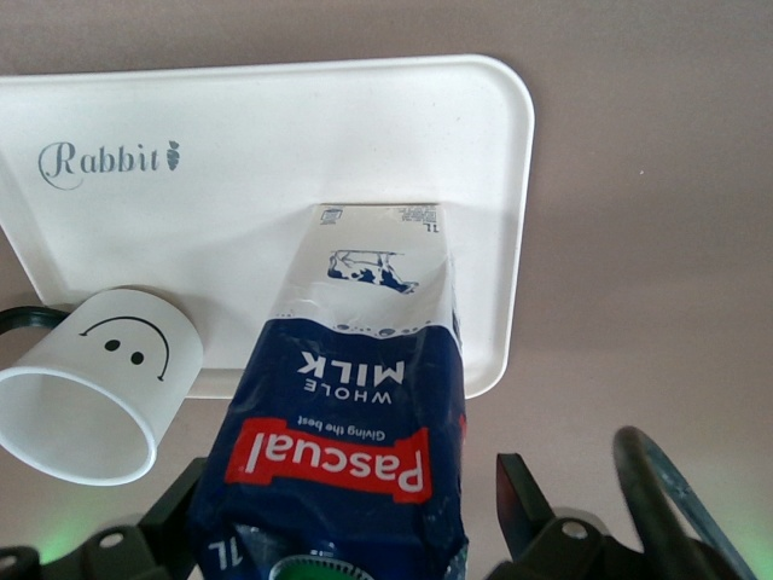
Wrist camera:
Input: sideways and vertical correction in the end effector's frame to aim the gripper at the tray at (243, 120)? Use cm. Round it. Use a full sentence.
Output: It's 7 centimetres to the left and 14 centimetres up in the gripper's frame.
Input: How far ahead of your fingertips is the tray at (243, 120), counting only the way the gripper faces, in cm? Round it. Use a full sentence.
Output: The forward offset of the tray at (243, 120) from the gripper's fingertips along the gripper's axis is 10 centimetres.
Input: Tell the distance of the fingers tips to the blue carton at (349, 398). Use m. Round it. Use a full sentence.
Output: Right now, the blue carton at (349, 398) is 0.04 metres from the gripper tips.
